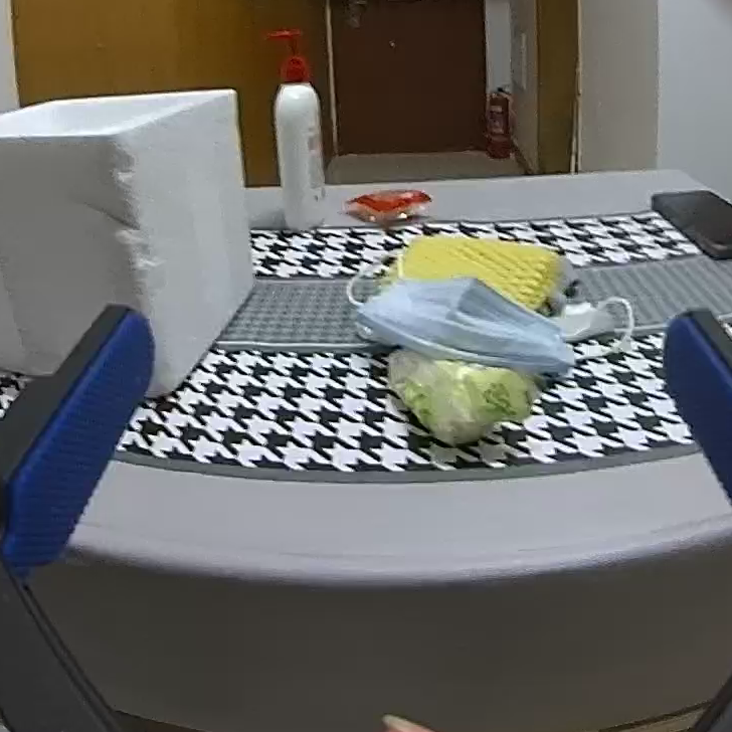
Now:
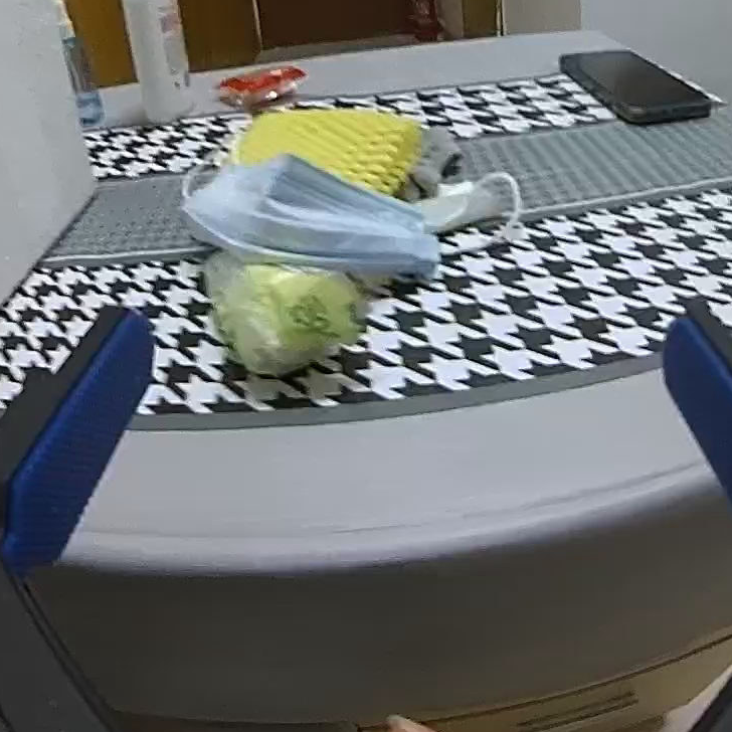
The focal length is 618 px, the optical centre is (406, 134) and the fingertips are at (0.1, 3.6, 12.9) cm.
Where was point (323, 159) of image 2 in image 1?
[483, 280]
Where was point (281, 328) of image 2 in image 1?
[474, 407]
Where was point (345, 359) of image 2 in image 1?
[506, 434]
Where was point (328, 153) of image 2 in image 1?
[486, 275]
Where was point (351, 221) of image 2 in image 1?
[513, 331]
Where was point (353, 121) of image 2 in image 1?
[504, 250]
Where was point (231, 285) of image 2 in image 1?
[421, 374]
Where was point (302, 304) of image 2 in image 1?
[492, 389]
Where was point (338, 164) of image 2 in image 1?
[496, 285]
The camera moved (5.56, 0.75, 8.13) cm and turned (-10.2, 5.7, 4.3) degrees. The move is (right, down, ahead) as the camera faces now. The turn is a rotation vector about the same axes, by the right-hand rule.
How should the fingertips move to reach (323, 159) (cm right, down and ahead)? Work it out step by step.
Match in image 1: (483, 280)
Lens distortion: small
Corrected for the turn = (483, 280) rotated by (10.2, -5.7, -4.3) degrees = (426, 163)
Disparity in x = 426 - 323 = 103 px
Pixels from centre = 426 - 406 = 20 px
Depth = (focal length · move right - pixels from centre · move ahead) / disparity = (618 · 5.56 - 20 · 8.13) / 103 = (3436.08 - 162.6) / 103 = 3273.48 / 103 = 31.8 cm
Right of the camera = (x - centre x) · depth / focal length = (323 - 406) · 31.8 / 618 = -4.3 cm
Down from the camera = (y - centre y) · depth / focal length = (159 - 134) · 31.8 / 618 = 1.3 cm
From the fingertips = (right, down, depth) - fingertips = (-4.3, 1.3, 31.8) - (0.1, 3.6, 12.9) = (-4.4, -2.3, 18.9) cm
Between the fingers? no
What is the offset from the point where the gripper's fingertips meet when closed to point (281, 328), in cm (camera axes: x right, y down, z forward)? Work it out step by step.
Match in image 1: (474, 407)
Lens distortion: too large to triangulate
Estimated depth ≈ 20.8 cm
Right of the camera ≈ -4.4 cm
Down from the camera ≈ 6.9 cm
From the fingertips = (right, down, depth) - fingertips = (-4.4, 6.9, 20.8) - (0.1, 3.6, 12.9) = (-4.5, 3.3, 7.9) cm
Between the fingers? no
